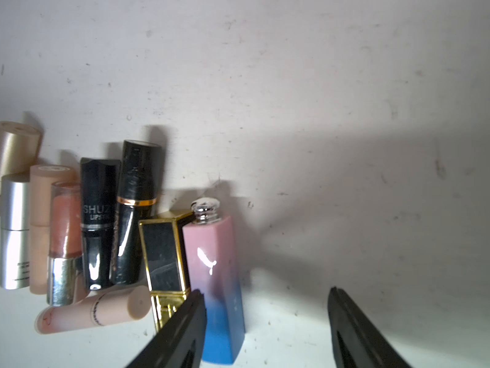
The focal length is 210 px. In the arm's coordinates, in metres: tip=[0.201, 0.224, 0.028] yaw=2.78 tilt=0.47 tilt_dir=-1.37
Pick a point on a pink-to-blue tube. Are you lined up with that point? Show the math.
Pink-to-blue tube: pixel (213, 271)
Where the gripper would land: (277, 276)
Offset right in the image ≈ -0.029 m
Offset up in the image ≈ 0.007 m
Image right, in the arm's axes = (cos(yaw), sin(yaw)) = (cos(2.78), sin(2.78)) = (-0.935, 0.354)
Image up, in the arm's axes = (-sin(yaw), cos(yaw)) = (-0.354, -0.935)
Move = offset right × image right + offset up × image up = -0.029 × (-0.935, 0.354) + 0.007 × (-0.354, -0.935) = (0.025, -0.017) m
Goal = tip + move = (0.201, 0.224) + (0.025, -0.017) = (0.226, 0.207) m
Distance to move = √(0.025² + (-0.017)²) = 0.030 m
Lined up (within 0.02 m)? 0.030 ≥ 0.02, so no
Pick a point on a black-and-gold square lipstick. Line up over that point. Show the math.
Black-and-gold square lipstick: pixel (163, 254)
Where the gripper would land: (277, 276)
Offset right in the image ≈ -0.057 m
Offset up in the image ≈ 0.014 m
Image right, in the arm's axes = (cos(yaw), sin(yaw)) = (cos(2.78), sin(2.78)) = (-0.935, 0.354)
Image up, in the arm's axes = (-sin(yaw), cos(yaw)) = (-0.354, -0.935)
Move = offset right × image right + offset up × image up = -0.057 × (-0.935, 0.354) + 0.014 × (-0.354, -0.935) = (0.048, -0.033) m
Goal = tip + move = (0.201, 0.224) + (0.048, -0.033) = (0.249, 0.191) m
Distance to move = √(0.048² + (-0.033)²) = 0.058 m
Lined up already (within 0.02 m)? 0.058 ≥ 0.02, so no
